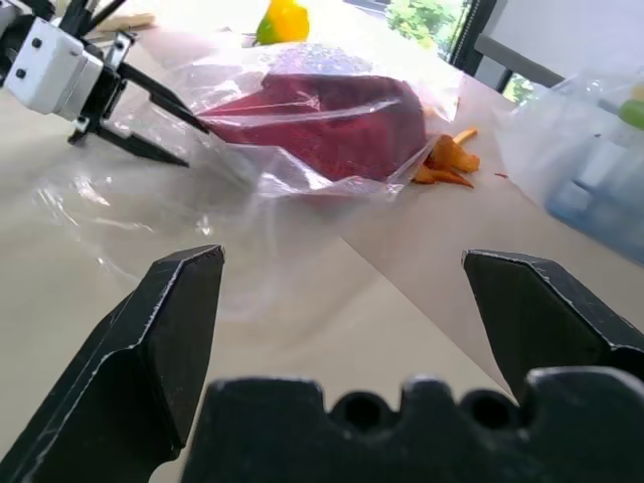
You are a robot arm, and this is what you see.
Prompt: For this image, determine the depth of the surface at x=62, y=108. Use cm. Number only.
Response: 25.9

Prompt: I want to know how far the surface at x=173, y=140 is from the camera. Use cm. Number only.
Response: 34.8

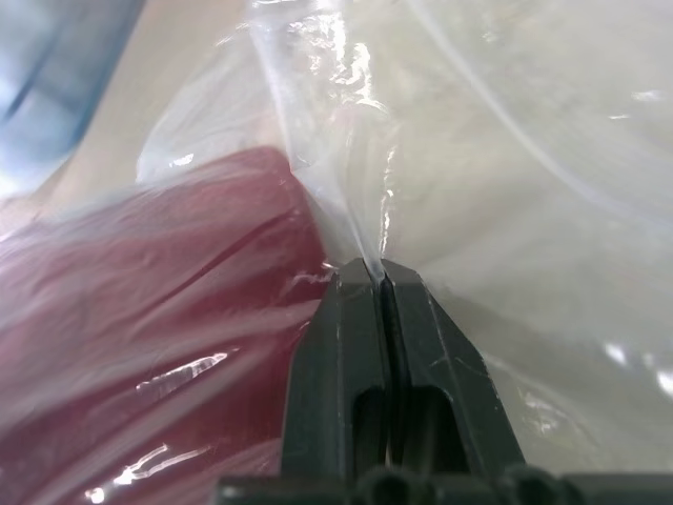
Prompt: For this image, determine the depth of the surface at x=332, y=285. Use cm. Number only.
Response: 8.1

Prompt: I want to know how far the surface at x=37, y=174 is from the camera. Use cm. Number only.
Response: 28.3

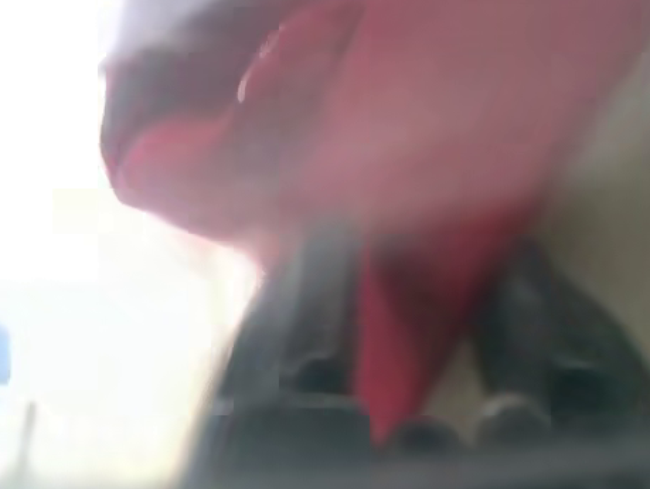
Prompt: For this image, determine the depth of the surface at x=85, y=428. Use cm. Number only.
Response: 21.9

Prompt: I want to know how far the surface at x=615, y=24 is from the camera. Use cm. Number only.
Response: 10.9

